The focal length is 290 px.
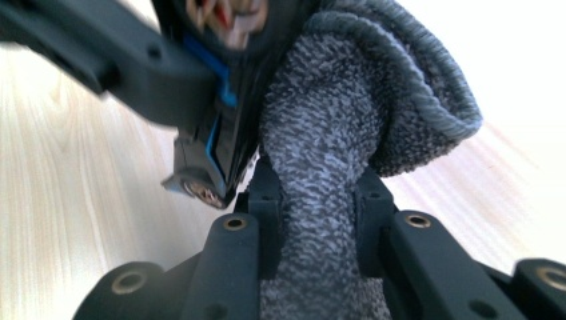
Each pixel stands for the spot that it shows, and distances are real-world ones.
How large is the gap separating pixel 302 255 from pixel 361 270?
1.8 centimetres

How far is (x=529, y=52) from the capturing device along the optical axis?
9.72 inches

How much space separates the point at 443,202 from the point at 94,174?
0.270 meters

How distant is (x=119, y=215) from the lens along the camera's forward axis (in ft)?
0.715

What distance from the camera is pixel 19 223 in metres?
0.227

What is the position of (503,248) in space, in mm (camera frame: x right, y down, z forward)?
(132, 53, 171)

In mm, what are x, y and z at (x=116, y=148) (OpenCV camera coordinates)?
(-145, -10, 252)

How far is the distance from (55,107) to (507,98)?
0.414 meters

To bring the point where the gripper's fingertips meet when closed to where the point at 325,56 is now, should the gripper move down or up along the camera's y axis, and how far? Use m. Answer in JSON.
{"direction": "up", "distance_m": 0.035}

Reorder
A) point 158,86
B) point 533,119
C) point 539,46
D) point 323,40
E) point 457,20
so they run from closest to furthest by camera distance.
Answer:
point 158,86, point 323,40, point 533,119, point 539,46, point 457,20

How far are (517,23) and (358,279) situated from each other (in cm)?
31.7

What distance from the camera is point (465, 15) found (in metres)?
0.281

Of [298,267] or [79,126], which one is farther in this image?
[79,126]

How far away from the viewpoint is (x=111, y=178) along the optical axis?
23.7 cm

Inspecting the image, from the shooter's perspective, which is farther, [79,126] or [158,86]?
[79,126]

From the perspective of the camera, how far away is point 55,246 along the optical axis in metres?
0.212

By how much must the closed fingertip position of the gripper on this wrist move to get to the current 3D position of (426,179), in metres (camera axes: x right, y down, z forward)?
(0.091, 0.007, 0.087)

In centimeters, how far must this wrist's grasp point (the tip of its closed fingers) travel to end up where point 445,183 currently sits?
13.3

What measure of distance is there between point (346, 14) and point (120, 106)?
26.8 cm

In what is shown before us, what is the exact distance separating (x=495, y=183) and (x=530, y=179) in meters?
0.022

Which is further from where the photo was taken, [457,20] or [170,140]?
[457,20]

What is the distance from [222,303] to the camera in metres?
0.047

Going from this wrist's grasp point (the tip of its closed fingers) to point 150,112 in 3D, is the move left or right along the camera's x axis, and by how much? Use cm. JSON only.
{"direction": "left", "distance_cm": 4.0}

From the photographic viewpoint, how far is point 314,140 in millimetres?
83

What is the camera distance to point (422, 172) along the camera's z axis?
203 mm

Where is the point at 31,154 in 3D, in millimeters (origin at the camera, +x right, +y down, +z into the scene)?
(-230, -5, 264)

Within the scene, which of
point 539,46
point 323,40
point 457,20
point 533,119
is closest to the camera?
point 323,40
